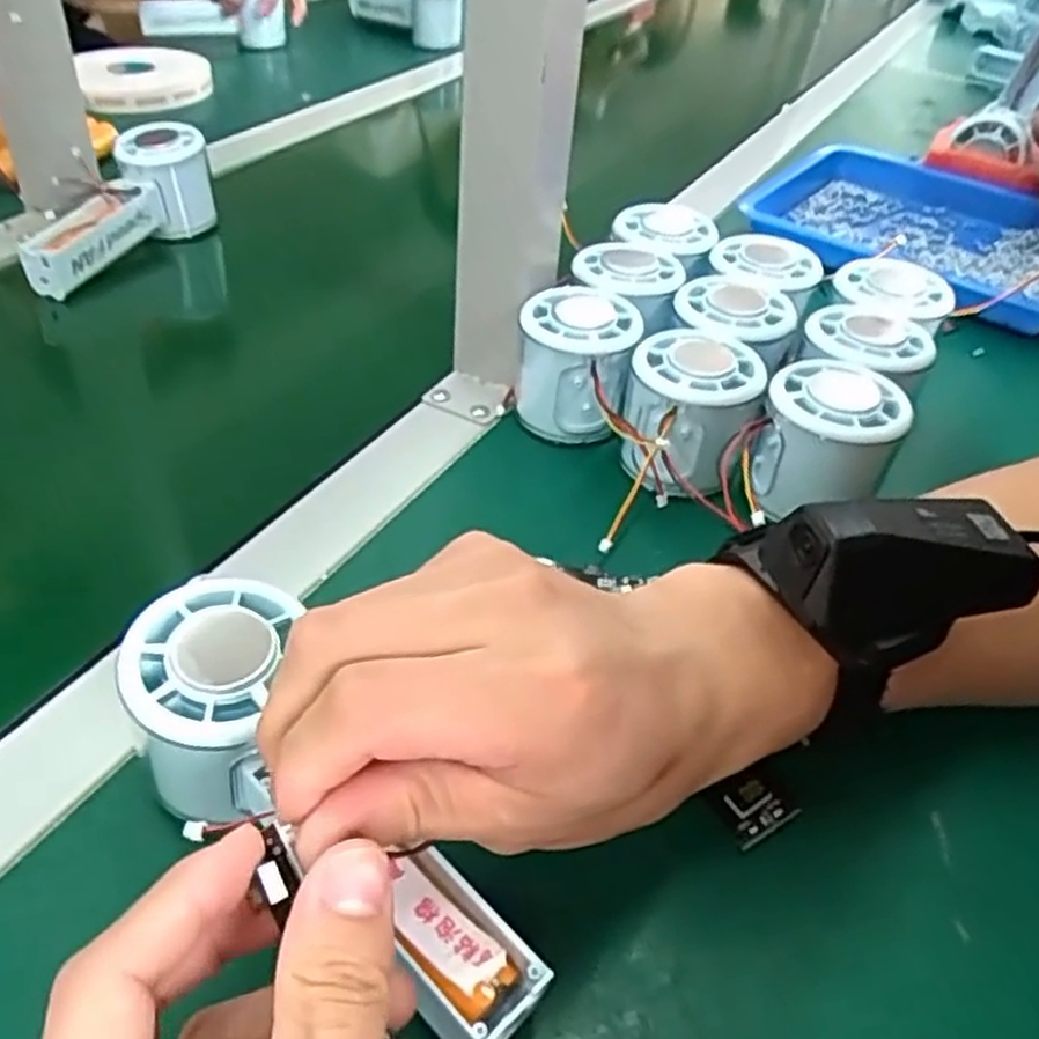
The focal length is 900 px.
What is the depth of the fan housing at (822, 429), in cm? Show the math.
Edges: (756, 437), (905, 437)
Real size ≈ 6.5 cm
Apparent size = 905 - 756 = 149 px
Distance = focal length · real size / apparent size = 900 · 6.5 / 149 = 39.3 cm
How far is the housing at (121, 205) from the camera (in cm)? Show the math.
Edges: (18, 252), (208, 162)
Real size ≈ 13.5 cm
Apparent size = √((208 - 18)² + (252 - 162)²) = 210 px
Distance = focal length · real size / apparent size = 900 · 13.5 / 210 = 57.9 cm
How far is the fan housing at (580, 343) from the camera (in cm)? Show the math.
Edges: (577, 285), (577, 444)
Real size ≈ 7.9 cm
Apparent size = 444 - 285 = 159 px
Distance = focal length · real size / apparent size = 900 · 7.9 / 159 = 44.7 cm
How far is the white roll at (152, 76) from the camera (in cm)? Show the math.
Edges: (78, 82), (212, 77)
Real size ≈ 12.2 cm
Apparent size = √((212 - 78)² + (82 - 77)²) = 134 px
Distance = focal length · real size / apparent size = 900 · 12.2 / 134 = 81.9 cm
